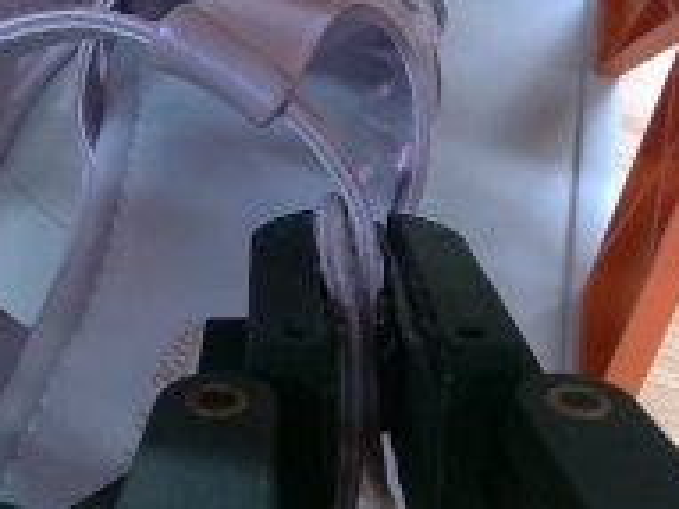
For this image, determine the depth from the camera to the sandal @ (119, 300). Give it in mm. 132 mm
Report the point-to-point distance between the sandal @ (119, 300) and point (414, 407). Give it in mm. 69 mm
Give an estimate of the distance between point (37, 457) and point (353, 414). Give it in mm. 55 mm
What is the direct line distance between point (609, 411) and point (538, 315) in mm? 100 mm
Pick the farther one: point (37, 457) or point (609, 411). point (37, 457)
